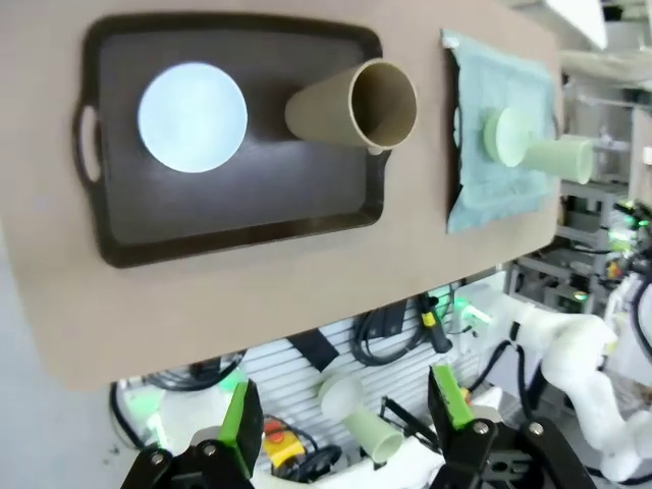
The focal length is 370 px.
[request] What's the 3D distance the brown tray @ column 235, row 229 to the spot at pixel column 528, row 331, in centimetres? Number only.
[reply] 80.0
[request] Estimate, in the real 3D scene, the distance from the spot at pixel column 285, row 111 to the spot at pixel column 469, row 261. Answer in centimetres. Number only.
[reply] 53.5
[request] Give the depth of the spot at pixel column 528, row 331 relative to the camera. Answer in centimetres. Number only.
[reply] 85.8
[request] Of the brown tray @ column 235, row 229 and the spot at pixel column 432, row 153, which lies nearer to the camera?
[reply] brown tray @ column 235, row 229
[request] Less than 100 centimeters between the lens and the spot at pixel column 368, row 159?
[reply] yes
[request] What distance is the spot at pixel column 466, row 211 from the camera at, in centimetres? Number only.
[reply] 67.8
